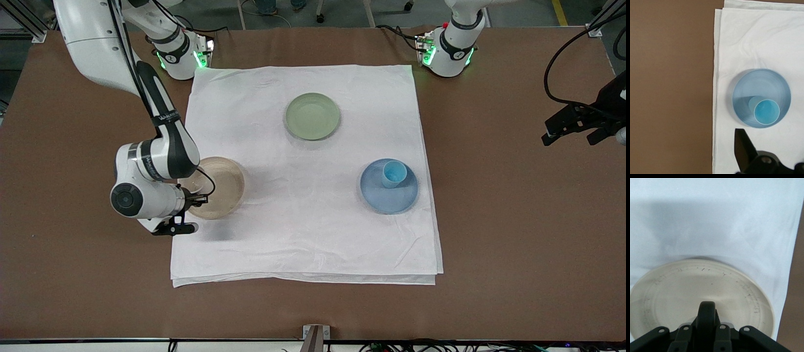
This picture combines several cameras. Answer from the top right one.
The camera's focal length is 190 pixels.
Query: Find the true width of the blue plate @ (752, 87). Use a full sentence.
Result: The blue plate @ (752, 87) has a width of 196 millimeters.
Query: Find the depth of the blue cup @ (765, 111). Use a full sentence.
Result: The camera's distance to the blue cup @ (765, 111) comes out to 589 millimeters.
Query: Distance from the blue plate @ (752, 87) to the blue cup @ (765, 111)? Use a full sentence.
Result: The distance from the blue cup @ (765, 111) to the blue plate @ (752, 87) is 84 millimeters.
